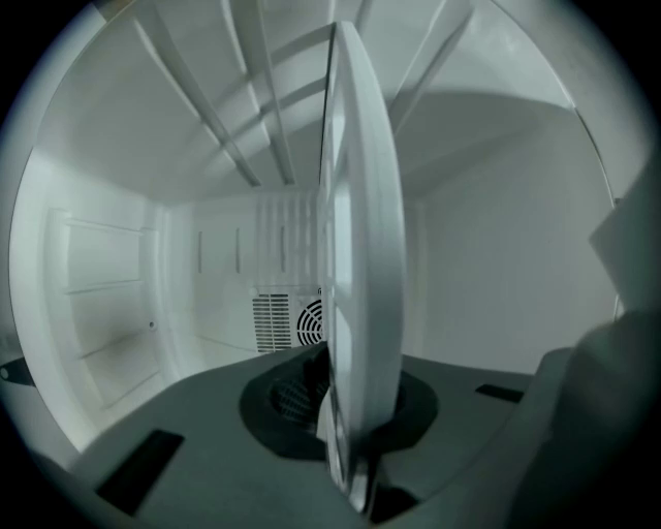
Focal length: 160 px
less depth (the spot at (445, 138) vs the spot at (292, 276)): spot at (445, 138)
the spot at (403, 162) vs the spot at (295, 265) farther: spot at (295, 265)
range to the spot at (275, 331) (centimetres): 18.6
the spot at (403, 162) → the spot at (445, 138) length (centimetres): 4.7
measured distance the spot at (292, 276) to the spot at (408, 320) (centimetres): 17.3
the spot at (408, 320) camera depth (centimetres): 20.4
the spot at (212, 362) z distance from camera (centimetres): 17.6
